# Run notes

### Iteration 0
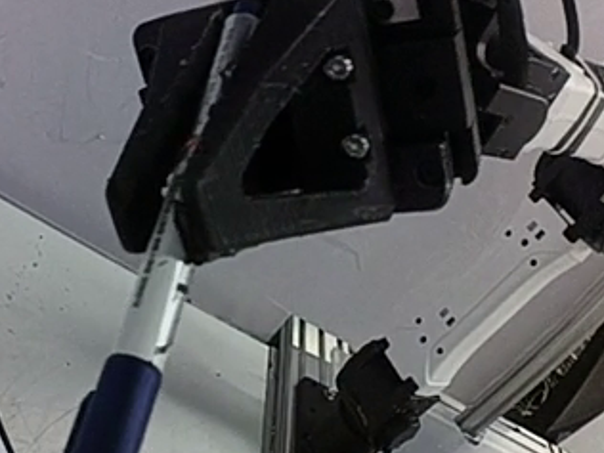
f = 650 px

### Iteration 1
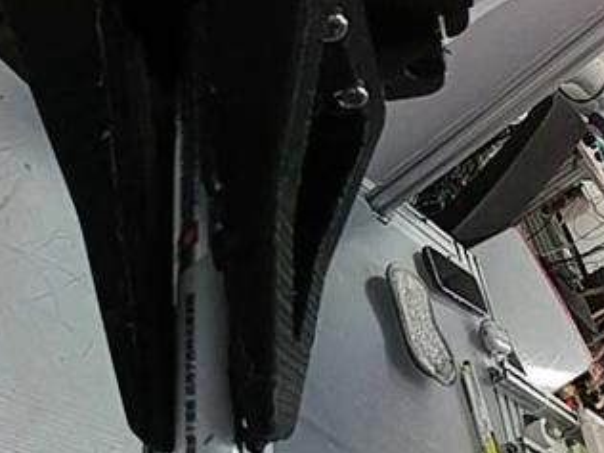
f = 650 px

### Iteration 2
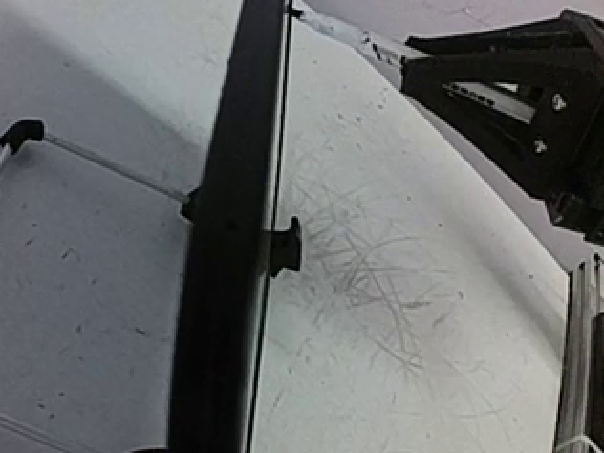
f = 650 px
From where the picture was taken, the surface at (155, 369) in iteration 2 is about 279 mm away.
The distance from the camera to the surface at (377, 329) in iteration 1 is 718 mm.
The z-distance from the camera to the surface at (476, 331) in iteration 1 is 916 mm.
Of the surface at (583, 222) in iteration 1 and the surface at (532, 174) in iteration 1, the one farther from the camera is the surface at (583, 222) in iteration 1.
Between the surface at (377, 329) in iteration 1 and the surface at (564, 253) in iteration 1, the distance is 3425 mm.
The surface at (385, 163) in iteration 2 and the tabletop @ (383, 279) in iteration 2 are 144 mm apart.
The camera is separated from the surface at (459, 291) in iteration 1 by 921 mm.
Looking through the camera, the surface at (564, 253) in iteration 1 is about 3782 mm away.
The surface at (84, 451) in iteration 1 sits 378 mm from the camera.
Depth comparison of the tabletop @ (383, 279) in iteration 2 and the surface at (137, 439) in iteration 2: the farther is the tabletop @ (383, 279) in iteration 2.
